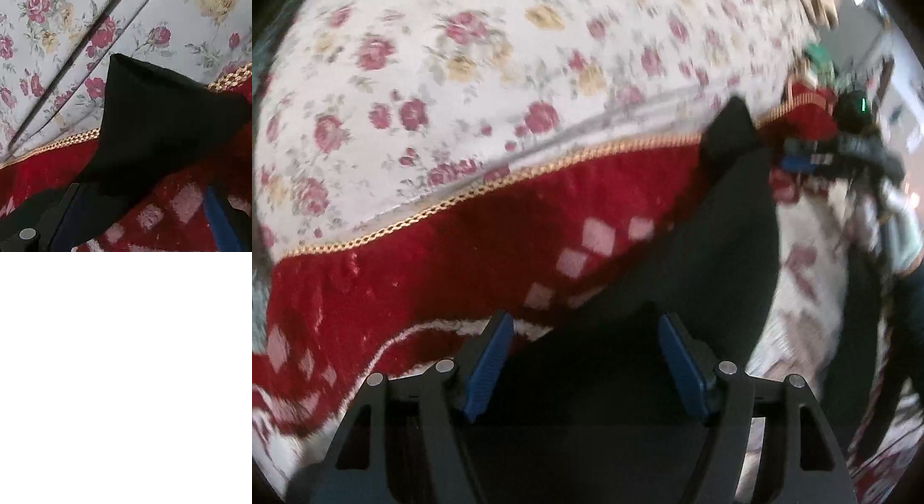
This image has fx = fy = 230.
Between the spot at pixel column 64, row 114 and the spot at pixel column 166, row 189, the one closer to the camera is the spot at pixel column 166, row 189.
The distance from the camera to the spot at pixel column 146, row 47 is 15.2 cm.
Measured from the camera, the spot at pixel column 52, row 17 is 16.0 cm away.
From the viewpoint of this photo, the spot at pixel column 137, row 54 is 15.7 cm away.
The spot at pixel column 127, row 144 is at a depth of 17.3 cm.
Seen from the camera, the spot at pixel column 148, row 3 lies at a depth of 12.9 cm.
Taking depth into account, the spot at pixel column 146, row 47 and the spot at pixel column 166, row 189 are 10.3 cm apart.
